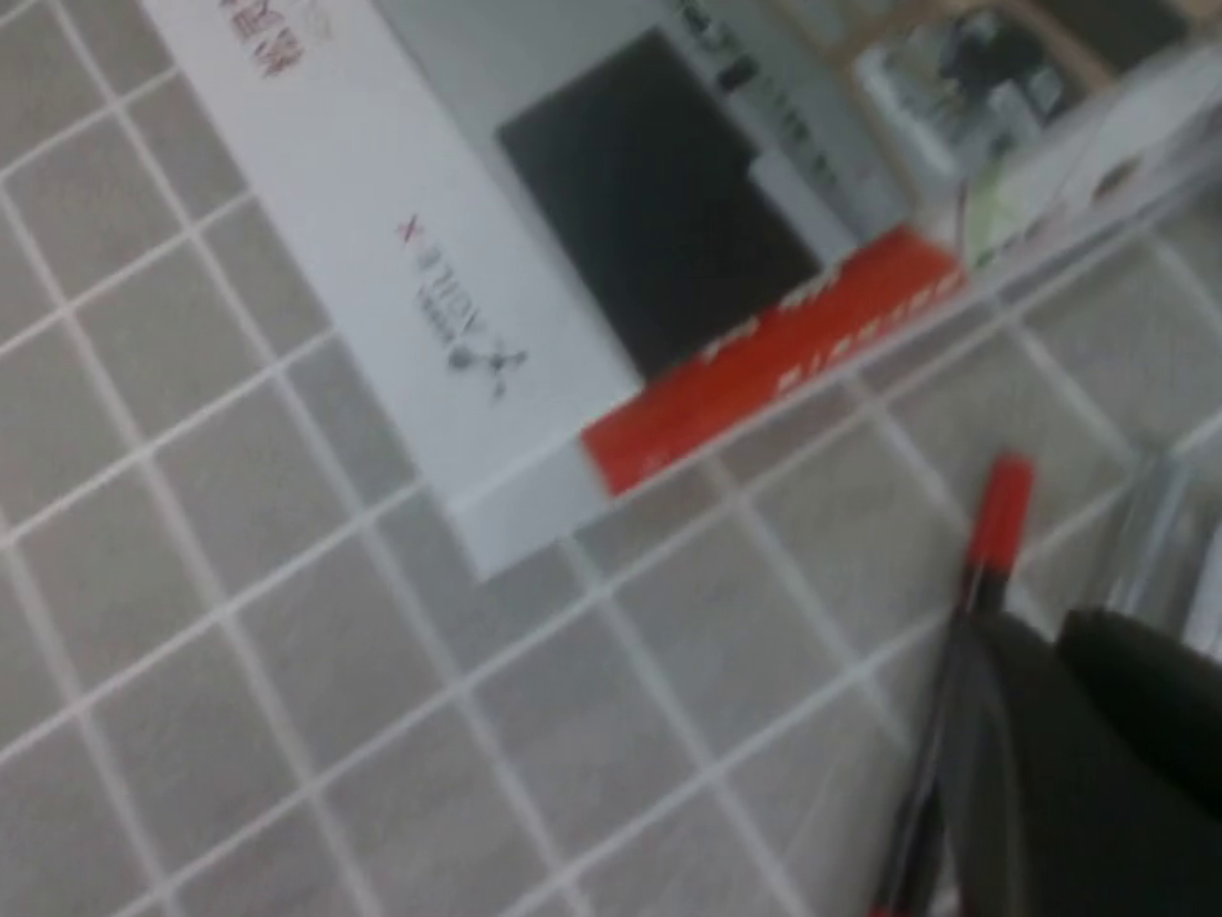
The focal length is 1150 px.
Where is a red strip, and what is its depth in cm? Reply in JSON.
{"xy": [764, 373], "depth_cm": 27.0}
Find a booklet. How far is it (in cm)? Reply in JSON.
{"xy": [384, 213], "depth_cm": 29.1}
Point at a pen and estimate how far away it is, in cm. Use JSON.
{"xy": [1001, 512], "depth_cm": 26.8}
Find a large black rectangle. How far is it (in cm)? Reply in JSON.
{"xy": [640, 201], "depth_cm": 28.2}
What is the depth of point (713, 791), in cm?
26.0
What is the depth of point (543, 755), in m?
0.267
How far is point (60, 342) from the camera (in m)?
0.316
